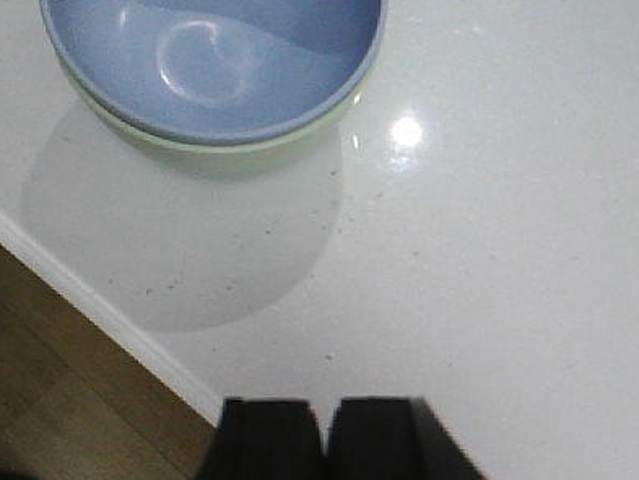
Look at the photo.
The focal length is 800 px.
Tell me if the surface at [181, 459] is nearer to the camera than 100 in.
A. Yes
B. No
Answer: A
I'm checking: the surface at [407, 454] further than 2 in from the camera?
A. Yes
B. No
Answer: A
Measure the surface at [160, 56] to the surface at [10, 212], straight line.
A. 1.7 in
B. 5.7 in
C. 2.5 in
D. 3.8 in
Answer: D
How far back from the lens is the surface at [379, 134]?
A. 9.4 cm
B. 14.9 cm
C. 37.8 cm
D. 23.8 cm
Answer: C
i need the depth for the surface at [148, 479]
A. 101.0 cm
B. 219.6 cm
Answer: A
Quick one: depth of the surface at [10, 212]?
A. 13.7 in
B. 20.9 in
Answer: A
